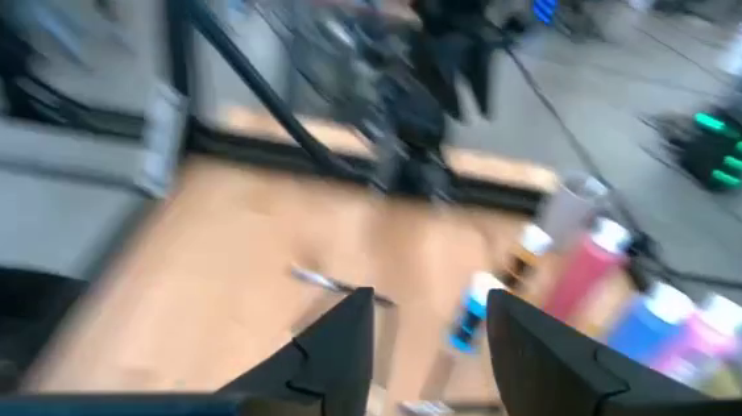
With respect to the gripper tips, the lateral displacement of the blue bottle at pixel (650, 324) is 9.2 inches to the right.
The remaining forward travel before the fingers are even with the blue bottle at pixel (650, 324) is 10.1 inches.
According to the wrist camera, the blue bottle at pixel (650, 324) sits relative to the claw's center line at 6.6 inches down.
